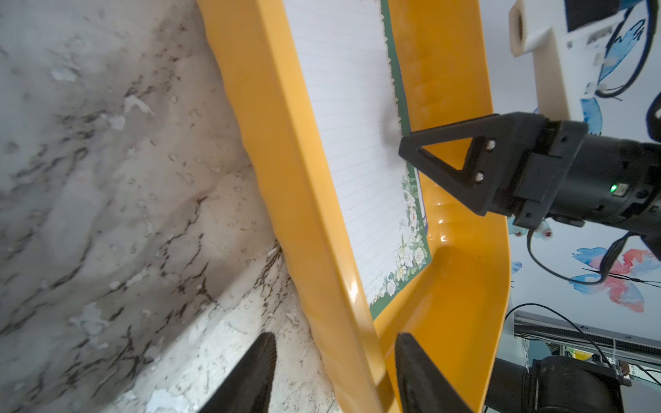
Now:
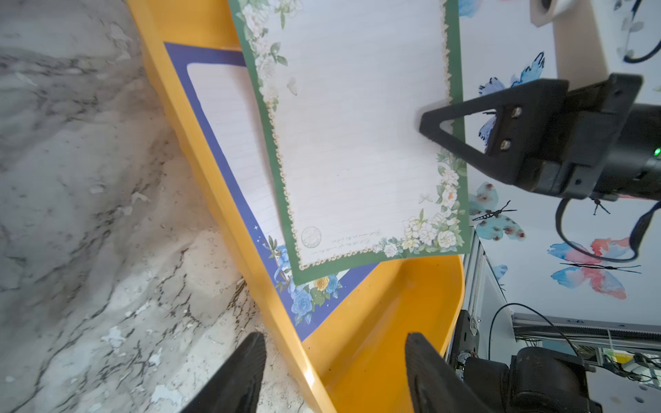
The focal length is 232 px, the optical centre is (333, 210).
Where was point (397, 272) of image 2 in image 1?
[431, 261]
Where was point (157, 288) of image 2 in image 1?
[160, 249]
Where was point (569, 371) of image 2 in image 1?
[601, 384]
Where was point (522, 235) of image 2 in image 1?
[548, 235]
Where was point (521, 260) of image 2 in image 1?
[540, 259]
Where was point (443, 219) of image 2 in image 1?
moved
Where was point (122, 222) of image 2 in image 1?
[107, 138]
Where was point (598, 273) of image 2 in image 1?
[621, 283]
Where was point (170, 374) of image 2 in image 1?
[175, 374]
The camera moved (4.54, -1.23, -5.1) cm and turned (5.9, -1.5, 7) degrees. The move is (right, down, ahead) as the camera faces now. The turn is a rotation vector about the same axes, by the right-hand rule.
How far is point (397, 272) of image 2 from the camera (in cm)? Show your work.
Same point in image 1: (431, 261)
Lens distortion: small
Without the rotation = (431, 261) rotated by (-5.9, 1.5, -7) degrees = (448, 274)
Shift in x = 448 - 397 = 51 px
Pixels from centre = 448 - 333 = 115 px
Depth = (focal length × move right - pixels from centre × move ahead) / shift = (232 × 4.54 - 115 × (-5.1)) / 51 = (1053.28 - (-586.5)) / 51 = 1639.78 / 51 = 32.2 cm
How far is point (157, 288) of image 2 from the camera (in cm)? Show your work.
Same point in image 1: (160, 249)
Lens distortion: small
Without the rotation = (160, 249) rotated by (-5.9, 1.5, -7) degrees = (172, 294)
Shift in x = 172 - 157 = 15 px
Pixels from centre = 172 - 333 = -161 px
Depth = (focal length × move right - pixels from centre × move ahead) / shift = (232 × 4.54 - (-161) × (-5.1)) / 15 = (1053.28 - 821.1) / 15 = 232.18 / 15 = 15.5 cm
